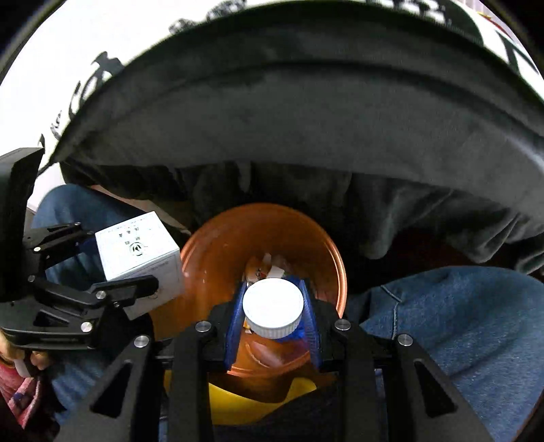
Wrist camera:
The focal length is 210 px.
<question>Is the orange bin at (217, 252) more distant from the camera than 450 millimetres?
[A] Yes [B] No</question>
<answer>B</answer>
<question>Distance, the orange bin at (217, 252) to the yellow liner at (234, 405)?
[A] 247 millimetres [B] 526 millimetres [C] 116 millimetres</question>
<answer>A</answer>
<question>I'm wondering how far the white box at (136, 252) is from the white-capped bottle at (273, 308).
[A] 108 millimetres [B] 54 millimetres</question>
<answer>A</answer>
